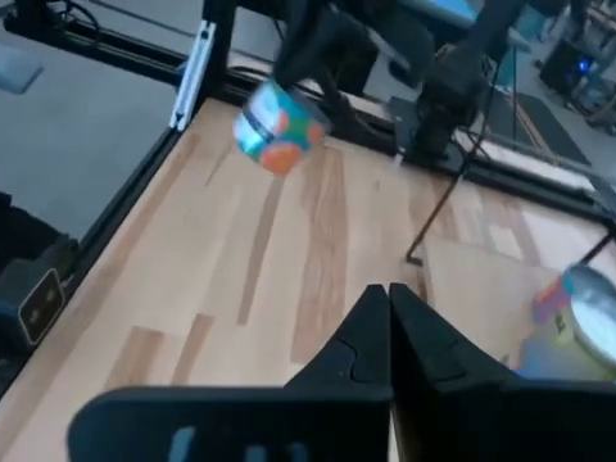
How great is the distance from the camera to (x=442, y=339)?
7.2 centimetres

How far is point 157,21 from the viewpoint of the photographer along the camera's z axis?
2.87 meters

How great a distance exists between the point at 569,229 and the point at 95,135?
1.77m

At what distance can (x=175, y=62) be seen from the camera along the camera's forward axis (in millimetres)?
670

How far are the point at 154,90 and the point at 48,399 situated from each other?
213.7cm

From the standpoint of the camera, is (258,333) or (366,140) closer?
(258,333)

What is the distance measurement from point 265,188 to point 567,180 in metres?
0.62

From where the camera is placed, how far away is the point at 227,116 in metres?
0.63

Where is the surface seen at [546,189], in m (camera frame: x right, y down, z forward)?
(0.437, -0.077, 0.733)

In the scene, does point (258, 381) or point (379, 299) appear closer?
point (379, 299)

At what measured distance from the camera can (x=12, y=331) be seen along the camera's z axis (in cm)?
28.5

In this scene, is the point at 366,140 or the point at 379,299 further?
the point at 366,140

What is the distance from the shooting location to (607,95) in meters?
4.39

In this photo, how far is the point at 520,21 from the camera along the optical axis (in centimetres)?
54.0

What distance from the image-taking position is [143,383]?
1.034 ft

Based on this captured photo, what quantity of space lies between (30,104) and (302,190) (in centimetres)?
179.5

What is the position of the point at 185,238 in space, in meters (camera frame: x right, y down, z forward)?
(-0.122, 0.007, 0.431)
